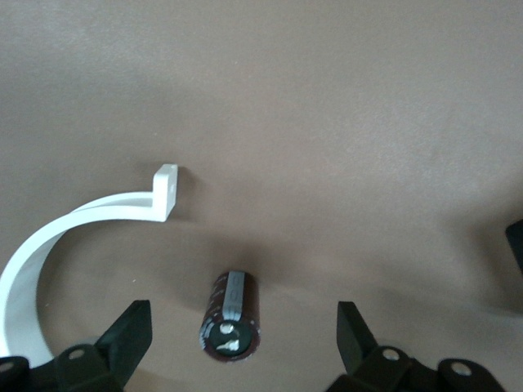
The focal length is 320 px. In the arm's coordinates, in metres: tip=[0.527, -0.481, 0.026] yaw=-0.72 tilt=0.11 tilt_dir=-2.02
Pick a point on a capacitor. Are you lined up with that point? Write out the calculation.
Capacitor: at (231, 316)
Spot straight below the gripper: (244, 319)
Error right in the image ≈ -0.005 m
Error up in the image ≈ 0.010 m
Image right, in the arm's axes = (cos(yaw), sin(yaw)) = (cos(-0.72), sin(-0.72)) = (0.752, -0.659)
Image up, in the arm's axes = (-sin(yaw), cos(yaw)) = (0.659, 0.752)
Move = error right × image right + error up × image up = -0.005 × (0.752, -0.659) + 0.010 × (0.659, 0.752) = (0.003, 0.011) m
Goal = tip + move = (0.527, -0.481) + (0.003, 0.011) = (0.530, -0.470) m
Length of the move = √(0.003² + 0.011²) = 0.011 m
Lined up (within 0.02 m)? 0.011 < 0.02, so yes
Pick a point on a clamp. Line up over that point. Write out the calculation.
Clamp: at (75, 218)
Spot straight below the gripper: (244, 319)
Error right in the image ≈ -0.084 m
Error up in the image ≈ 0.054 m
Image right, in the arm's axes = (cos(yaw), sin(yaw)) = (cos(-0.72), sin(-0.72)) = (0.752, -0.659)
Image up, in the arm's axes = (-sin(yaw), cos(yaw)) = (0.659, 0.752)
Move = error right × image right + error up × image up = -0.084 × (0.752, -0.659) + 0.054 × (0.659, 0.752) = (-0.028, 0.096) m
Goal = tip + move = (0.527, -0.481) + (-0.028, 0.096) = (0.499, -0.385) m
Length of the move = √((-0.028)² + 0.096²) = 0.100 m
Lined up before moving (within 0.02 m)? 0.100 ≥ 0.02, so no
